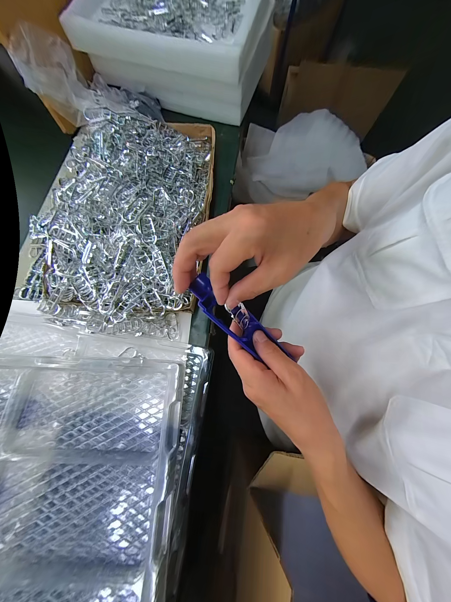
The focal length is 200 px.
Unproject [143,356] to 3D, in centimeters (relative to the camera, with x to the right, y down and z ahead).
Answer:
(-13.6, 9.3, 33.8)

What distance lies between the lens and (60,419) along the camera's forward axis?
10.57 inches

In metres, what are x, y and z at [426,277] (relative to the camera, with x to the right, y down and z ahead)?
(0.193, -0.022, 0.195)

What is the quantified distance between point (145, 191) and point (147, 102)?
0.309m

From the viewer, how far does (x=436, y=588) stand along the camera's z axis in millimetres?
187

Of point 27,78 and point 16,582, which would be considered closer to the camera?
point 16,582

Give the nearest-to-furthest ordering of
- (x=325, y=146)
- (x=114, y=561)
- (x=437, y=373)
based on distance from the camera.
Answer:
(x=437, y=373) → (x=114, y=561) → (x=325, y=146)

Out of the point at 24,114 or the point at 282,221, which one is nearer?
the point at 282,221

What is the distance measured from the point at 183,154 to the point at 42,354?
0.455 metres

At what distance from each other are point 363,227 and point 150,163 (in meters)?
0.387

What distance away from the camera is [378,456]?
237 mm

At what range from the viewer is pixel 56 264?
339 mm

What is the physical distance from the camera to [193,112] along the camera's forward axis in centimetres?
50.2

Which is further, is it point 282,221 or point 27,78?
point 27,78

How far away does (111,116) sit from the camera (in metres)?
0.412

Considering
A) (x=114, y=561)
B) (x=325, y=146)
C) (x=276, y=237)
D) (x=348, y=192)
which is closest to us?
(x=276, y=237)

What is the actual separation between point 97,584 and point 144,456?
0.386 feet

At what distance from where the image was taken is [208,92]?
1.452 ft

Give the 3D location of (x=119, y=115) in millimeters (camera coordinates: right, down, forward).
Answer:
(-218, -379, 416)

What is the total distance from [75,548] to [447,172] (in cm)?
54.3

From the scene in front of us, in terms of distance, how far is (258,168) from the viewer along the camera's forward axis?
783mm

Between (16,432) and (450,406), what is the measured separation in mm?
482

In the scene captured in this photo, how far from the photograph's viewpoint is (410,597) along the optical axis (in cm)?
21.0
